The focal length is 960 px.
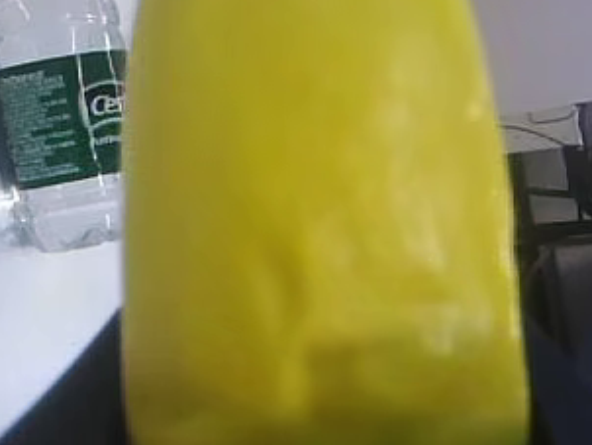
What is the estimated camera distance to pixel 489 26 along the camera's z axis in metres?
1.69

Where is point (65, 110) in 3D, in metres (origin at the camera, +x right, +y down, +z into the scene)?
(-0.096, -0.046, 0.398)

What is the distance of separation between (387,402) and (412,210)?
0.052 feet

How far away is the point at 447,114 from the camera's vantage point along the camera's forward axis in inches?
3.27

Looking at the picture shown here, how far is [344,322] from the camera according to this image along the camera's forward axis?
80 mm

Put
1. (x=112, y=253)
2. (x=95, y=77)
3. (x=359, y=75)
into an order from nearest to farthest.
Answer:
(x=359, y=75)
(x=95, y=77)
(x=112, y=253)

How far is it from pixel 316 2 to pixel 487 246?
0.03m

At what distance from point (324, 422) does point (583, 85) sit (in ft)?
5.54

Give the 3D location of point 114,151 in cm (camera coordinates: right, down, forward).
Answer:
(-7.7, -3.0, 40.7)

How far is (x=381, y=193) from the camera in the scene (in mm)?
80

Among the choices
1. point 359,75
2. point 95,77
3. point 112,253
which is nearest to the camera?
point 359,75

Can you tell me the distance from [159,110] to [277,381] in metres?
0.03

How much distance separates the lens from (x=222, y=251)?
0.08 metres

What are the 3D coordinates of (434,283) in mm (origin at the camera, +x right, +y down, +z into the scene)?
(12, 5, 82)

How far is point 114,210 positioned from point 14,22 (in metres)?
0.09

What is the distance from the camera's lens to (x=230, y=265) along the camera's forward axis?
8.0 cm

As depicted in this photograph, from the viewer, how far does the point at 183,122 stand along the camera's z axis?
0.08 m

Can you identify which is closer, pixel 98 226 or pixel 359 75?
pixel 359 75

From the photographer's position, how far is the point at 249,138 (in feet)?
0.26

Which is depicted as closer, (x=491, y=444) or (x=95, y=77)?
(x=491, y=444)

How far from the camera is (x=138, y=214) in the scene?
0.09 m

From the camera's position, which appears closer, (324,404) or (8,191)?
(324,404)

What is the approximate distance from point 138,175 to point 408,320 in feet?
0.09
